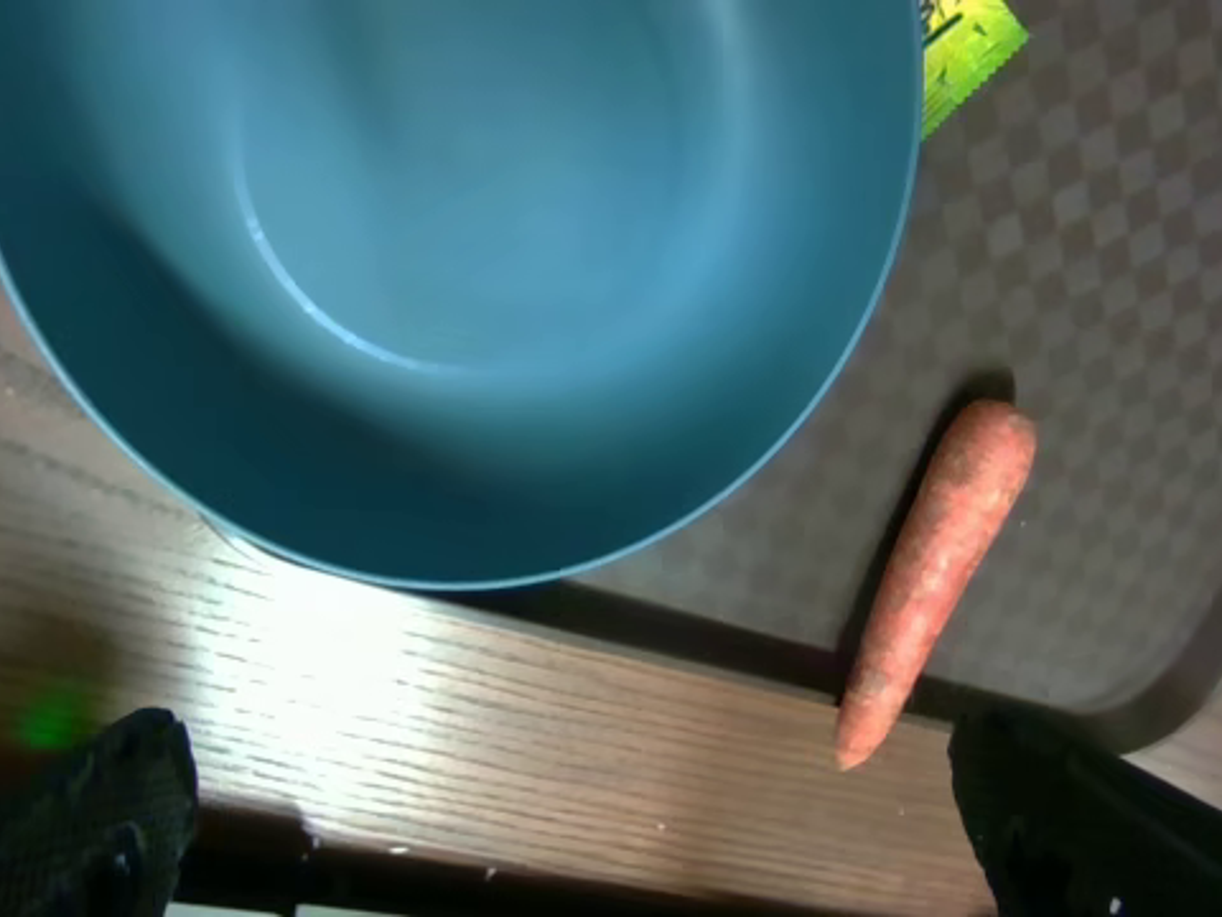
i need the depth for the carrot near (981, 462)
A rough figure will do.
Answer: about 26 centimetres
How long does the carrot near (981, 462) measure from end to end? A rough figure will do.
Answer: about 12 centimetres
